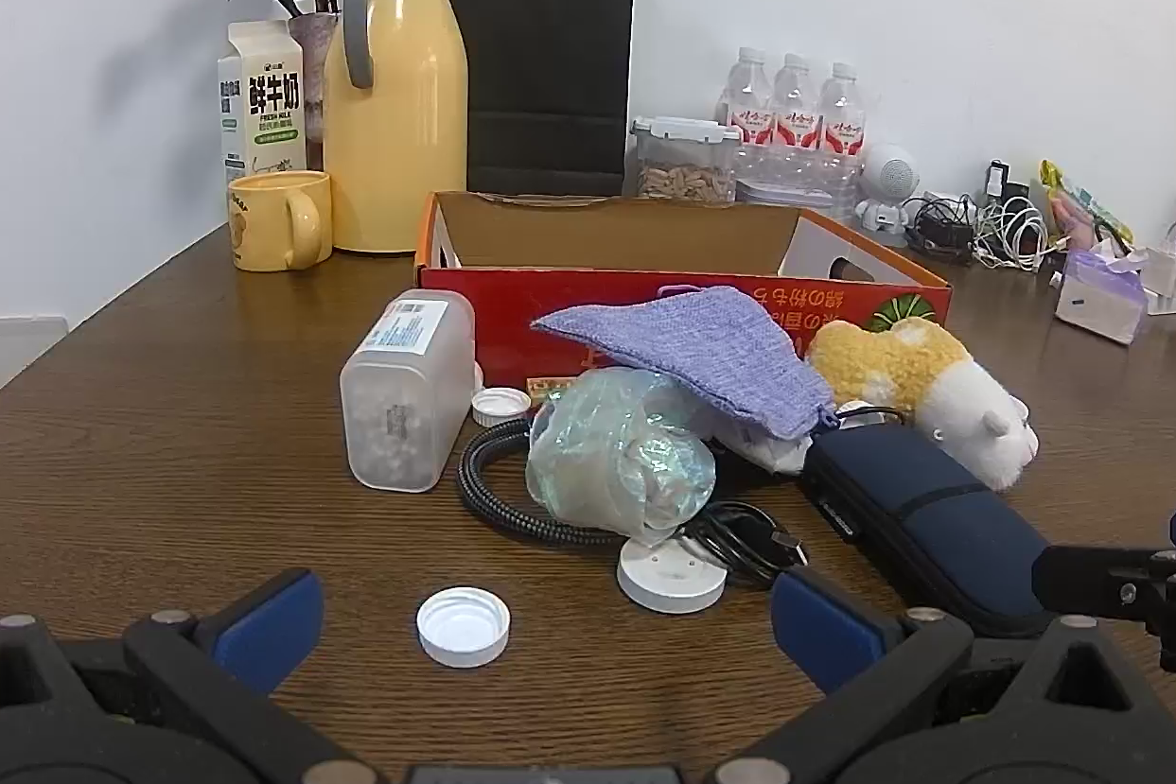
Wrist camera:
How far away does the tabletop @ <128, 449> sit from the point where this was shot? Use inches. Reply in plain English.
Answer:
About 12.4 inches.
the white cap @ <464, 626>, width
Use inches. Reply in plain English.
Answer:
Best guess: 1.2 inches.
